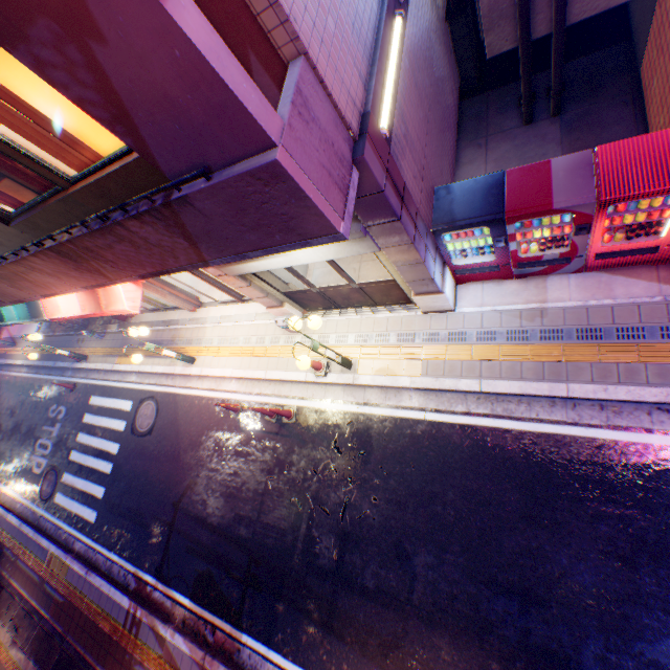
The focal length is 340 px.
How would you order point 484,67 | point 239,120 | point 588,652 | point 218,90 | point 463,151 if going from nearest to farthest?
point 218,90, point 239,120, point 588,652, point 463,151, point 484,67

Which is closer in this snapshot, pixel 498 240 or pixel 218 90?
pixel 218 90

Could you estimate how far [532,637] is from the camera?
5.10 m

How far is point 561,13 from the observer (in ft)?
18.9

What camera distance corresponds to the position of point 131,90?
2.44 metres

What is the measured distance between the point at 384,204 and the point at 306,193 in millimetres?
1684

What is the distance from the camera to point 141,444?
37.3 feet

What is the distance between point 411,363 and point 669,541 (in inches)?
180

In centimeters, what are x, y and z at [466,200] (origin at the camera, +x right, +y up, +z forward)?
(216, 221, 552)

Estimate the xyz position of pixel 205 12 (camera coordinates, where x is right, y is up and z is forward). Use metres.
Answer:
(-1.14, 2.85, 2.95)

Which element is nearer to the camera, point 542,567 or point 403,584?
point 542,567

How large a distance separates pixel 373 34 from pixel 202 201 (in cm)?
320

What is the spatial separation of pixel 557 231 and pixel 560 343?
1968mm

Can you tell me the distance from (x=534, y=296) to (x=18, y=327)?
27.8 meters

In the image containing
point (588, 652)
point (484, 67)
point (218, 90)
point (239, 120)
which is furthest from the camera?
point (484, 67)

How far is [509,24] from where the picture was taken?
638 centimetres

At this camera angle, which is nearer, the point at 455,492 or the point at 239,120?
the point at 239,120

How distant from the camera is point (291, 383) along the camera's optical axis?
898cm

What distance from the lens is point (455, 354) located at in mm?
6844

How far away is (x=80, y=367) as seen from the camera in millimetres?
15219

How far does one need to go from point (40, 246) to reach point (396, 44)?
6.07 metres

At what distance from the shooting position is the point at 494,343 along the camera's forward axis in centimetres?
655

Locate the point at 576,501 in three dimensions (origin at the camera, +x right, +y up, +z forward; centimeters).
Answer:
(385, -267, 535)
